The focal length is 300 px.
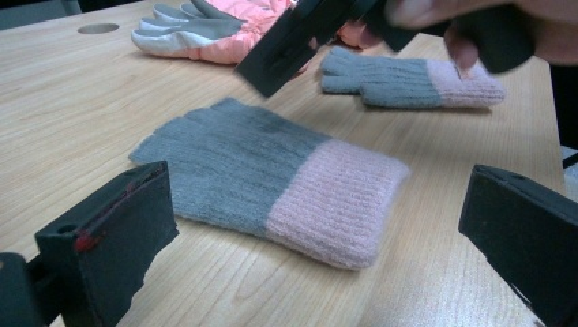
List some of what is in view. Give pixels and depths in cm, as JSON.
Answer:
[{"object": "matching knit glove", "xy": [408, 78], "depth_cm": 27.3}]

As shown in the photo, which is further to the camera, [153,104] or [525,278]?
[153,104]

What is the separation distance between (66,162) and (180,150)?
7.6 centimetres

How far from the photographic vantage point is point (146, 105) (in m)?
0.24

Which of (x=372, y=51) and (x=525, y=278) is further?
(x=372, y=51)

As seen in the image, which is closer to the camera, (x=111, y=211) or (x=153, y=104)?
(x=111, y=211)

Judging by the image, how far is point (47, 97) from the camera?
24.9cm

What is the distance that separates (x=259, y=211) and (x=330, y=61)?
0.691 feet

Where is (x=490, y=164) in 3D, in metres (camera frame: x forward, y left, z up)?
(0.197, -0.137, -0.001)

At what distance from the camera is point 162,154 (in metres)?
0.18

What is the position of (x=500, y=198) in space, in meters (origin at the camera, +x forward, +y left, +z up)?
(0.075, -0.055, -0.009)

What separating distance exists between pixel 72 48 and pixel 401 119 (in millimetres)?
366

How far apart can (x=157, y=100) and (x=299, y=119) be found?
123 mm

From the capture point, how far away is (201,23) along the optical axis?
0.30 meters

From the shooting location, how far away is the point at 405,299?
0.13m

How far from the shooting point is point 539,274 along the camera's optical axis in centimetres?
6.6

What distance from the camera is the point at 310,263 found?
0.452 feet

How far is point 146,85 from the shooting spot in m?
0.27
